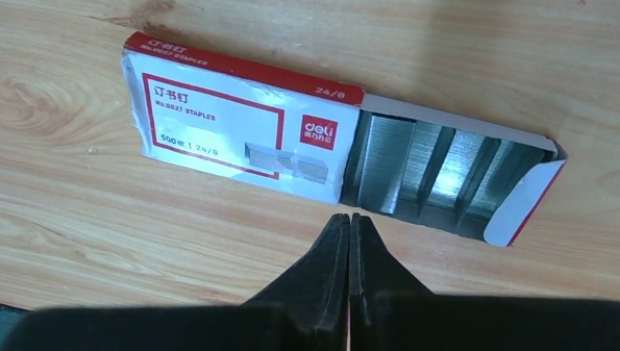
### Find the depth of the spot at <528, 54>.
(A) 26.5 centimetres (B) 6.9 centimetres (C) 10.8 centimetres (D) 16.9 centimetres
(C) 10.8 centimetres

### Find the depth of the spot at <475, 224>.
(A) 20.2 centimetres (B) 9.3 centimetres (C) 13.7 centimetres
(C) 13.7 centimetres

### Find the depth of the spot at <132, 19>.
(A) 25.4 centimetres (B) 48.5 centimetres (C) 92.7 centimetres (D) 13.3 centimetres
(D) 13.3 centimetres

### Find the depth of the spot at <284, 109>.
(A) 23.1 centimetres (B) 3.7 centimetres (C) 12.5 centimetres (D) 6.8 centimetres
(C) 12.5 centimetres

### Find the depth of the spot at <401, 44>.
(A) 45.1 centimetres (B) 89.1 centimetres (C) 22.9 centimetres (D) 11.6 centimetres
(D) 11.6 centimetres

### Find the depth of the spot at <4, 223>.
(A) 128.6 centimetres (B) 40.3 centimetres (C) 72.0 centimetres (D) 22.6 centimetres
(D) 22.6 centimetres

